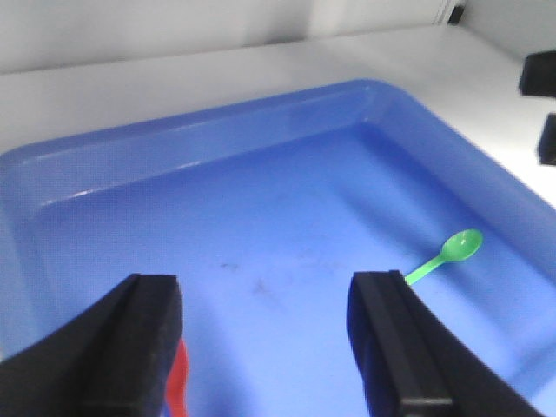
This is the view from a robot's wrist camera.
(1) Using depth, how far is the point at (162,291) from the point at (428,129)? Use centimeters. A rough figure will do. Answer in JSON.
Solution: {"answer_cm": 30}
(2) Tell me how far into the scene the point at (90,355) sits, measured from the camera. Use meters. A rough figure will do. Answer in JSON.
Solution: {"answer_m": 0.07}
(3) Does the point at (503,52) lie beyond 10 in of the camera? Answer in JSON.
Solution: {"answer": true}
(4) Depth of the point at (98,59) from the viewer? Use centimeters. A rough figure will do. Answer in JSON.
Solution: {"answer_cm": 39}
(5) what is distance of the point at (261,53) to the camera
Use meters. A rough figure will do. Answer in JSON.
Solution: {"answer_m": 0.45}
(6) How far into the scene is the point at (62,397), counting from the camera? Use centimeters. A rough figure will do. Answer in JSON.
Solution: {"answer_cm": 6}
